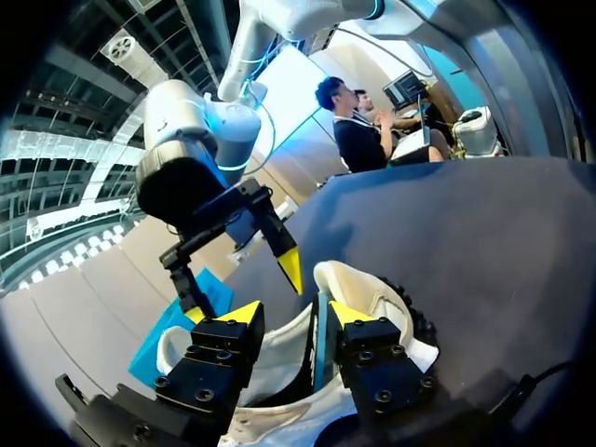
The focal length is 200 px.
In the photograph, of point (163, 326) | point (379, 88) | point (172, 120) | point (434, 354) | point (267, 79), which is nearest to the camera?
point (434, 354)

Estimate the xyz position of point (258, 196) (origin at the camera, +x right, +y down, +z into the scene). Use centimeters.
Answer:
(-3.4, -2.8, 17.3)

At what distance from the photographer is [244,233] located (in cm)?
169.0

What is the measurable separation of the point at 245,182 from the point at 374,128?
130.7 centimetres

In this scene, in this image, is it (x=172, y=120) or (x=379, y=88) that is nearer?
(x=172, y=120)

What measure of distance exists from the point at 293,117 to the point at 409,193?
1665 mm

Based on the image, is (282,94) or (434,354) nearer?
(434,354)

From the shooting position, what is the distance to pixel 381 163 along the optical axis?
1.083 metres

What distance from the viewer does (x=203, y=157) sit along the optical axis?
0.476 feet

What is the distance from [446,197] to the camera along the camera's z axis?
0.240 m

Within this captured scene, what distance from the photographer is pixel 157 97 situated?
0.624 ft

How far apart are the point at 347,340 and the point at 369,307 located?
39 mm

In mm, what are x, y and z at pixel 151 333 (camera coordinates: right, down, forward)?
(-504, 368, 472)

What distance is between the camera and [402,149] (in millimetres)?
1013

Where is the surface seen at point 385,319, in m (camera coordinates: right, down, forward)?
(0.043, 0.045, 0.082)

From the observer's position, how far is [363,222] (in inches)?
15.53

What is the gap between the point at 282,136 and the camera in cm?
181.2

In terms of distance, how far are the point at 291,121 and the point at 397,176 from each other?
1570 millimetres

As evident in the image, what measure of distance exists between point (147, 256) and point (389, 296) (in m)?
2.653

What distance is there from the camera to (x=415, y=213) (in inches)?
10.94

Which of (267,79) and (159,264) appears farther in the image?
(159,264)

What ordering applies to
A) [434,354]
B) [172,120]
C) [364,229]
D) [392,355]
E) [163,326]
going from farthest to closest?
[163,326] > [364,229] > [172,120] > [434,354] > [392,355]

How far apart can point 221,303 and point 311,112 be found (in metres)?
1.686
